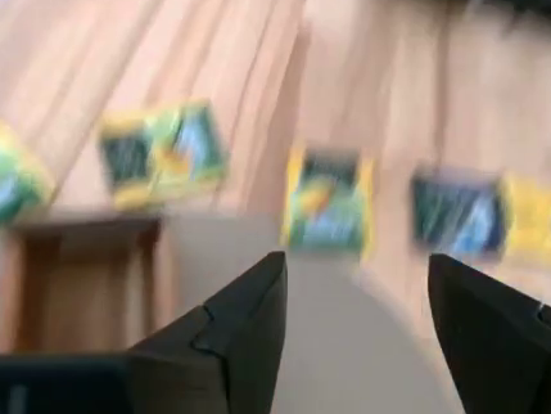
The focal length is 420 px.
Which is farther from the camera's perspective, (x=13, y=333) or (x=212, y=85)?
(x=212, y=85)

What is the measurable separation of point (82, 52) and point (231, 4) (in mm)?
127

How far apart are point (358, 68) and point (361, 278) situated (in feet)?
0.614

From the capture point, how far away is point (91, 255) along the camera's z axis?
0.252 m

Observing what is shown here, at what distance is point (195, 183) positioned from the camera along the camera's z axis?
11.48 inches

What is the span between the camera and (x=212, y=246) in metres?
0.278

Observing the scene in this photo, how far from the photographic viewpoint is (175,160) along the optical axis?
29.4 centimetres

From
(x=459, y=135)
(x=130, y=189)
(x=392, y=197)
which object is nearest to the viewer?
(x=130, y=189)

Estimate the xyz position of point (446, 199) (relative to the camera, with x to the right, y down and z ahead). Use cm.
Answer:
(13.6, -0.6, 31.8)

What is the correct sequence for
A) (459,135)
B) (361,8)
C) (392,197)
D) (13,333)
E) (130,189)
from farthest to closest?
(361,8) > (459,135) > (392,197) > (130,189) > (13,333)

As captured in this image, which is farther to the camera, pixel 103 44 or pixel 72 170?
pixel 103 44

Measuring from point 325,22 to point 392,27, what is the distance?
0.221 ft

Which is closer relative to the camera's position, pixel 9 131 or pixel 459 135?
pixel 9 131

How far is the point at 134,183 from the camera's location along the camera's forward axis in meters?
0.284

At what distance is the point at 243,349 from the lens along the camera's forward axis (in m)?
0.070

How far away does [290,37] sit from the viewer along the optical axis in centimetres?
35.9

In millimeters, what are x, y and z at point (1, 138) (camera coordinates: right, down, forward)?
(-172, -44, 282)

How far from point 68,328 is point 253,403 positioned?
199 mm

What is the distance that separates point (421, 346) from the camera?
0.273m

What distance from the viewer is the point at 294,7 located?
1.228 feet

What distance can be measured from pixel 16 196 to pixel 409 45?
0.337 meters

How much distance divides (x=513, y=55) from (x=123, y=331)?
0.430 meters

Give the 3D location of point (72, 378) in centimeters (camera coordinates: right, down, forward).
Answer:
(-1.7, 1.4, 3.7)
